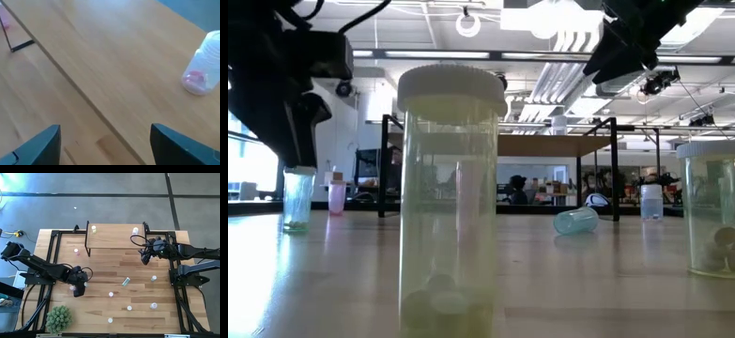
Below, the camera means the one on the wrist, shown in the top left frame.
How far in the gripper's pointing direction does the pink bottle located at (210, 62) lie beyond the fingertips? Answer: roughly 10.4 cm
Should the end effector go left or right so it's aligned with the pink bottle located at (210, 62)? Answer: right
